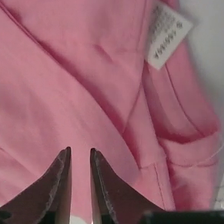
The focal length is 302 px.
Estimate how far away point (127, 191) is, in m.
0.094
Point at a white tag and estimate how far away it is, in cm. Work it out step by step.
Pixel: (169, 40)
Endpoints: (145, 54), (175, 11)
Size in pixels = √((175 − 145)² + (54 − 11)²) = 52 px
Real size ≈ 2.8 cm
Distance = focal length × real size / size in pixels = 302 × 2.8 / 52 = 16.3 cm
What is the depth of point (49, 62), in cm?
20.0
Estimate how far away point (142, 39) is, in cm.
17.2
